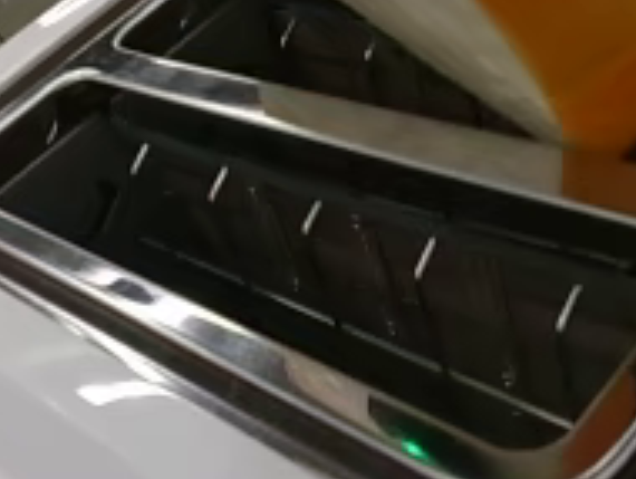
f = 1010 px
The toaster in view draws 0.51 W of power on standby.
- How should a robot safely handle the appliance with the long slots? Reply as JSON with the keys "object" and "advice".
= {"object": "toaster", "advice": "Unplug it and let it cool before gripping it by the outer sides, and keep metal fingers out of the slots."}
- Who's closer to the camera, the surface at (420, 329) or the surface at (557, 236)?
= surface at (557, 236)
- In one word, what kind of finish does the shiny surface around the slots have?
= Metallic
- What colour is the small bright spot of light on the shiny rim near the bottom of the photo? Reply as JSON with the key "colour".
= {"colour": "green"}
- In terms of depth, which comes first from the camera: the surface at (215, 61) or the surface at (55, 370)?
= surface at (55, 370)
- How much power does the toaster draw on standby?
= 0.51 W
